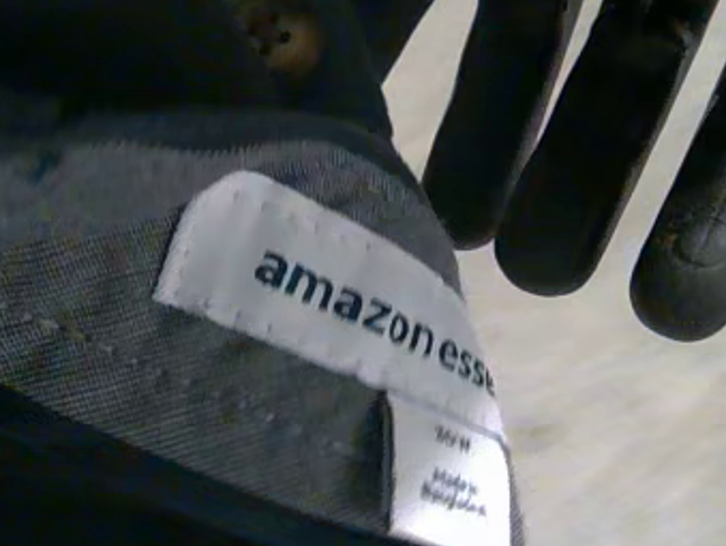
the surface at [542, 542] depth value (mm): 562
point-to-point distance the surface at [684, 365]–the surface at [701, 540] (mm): 112
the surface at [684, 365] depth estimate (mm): 525
